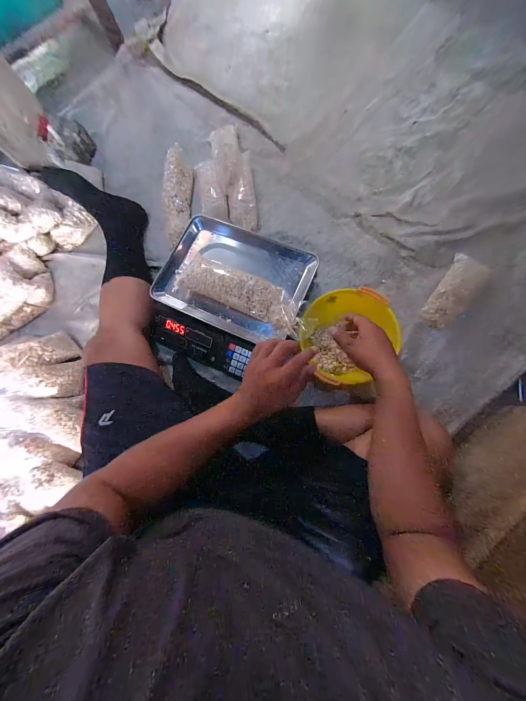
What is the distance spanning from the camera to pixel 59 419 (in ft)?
1.795

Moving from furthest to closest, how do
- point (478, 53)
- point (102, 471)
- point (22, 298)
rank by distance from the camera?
point (478, 53), point (22, 298), point (102, 471)

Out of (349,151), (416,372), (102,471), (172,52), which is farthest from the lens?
(172,52)

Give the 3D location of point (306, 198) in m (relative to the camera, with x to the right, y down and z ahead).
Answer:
(0.129, -0.450, 0.708)

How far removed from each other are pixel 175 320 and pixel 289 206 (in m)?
0.479

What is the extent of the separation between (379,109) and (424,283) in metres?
0.637

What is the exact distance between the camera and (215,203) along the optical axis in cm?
67.0

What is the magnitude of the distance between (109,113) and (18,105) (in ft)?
0.820

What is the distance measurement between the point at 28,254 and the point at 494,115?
1487mm

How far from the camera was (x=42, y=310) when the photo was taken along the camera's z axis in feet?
2.280

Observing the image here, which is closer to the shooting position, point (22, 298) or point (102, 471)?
point (102, 471)

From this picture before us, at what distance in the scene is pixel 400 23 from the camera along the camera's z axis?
0.833 metres

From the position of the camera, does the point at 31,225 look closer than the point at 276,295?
No

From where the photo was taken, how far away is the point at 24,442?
1.771 ft

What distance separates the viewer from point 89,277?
700 millimetres

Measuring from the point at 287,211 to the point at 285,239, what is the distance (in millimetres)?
100

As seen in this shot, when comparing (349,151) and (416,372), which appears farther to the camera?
(349,151)

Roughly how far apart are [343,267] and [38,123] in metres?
1.049

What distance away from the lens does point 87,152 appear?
2.559 feet

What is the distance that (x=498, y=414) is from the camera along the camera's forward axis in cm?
52.0

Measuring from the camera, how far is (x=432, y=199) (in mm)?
681

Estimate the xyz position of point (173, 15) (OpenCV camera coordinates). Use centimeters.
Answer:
(-34.2, -127.8, 91.1)

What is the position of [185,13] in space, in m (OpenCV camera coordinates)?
(-0.294, -1.275, 0.905)
